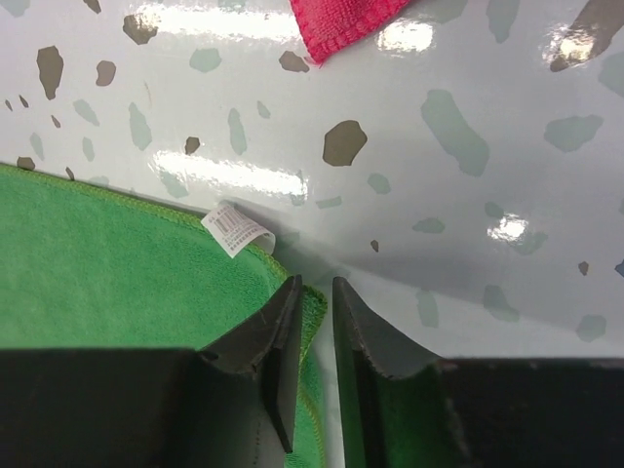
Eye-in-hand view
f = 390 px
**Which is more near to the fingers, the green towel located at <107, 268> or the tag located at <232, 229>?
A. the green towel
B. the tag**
B. the tag

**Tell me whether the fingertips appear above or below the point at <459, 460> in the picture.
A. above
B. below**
A. above

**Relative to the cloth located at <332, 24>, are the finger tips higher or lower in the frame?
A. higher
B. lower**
B. lower

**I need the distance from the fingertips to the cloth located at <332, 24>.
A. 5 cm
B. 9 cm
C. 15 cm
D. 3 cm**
B. 9 cm

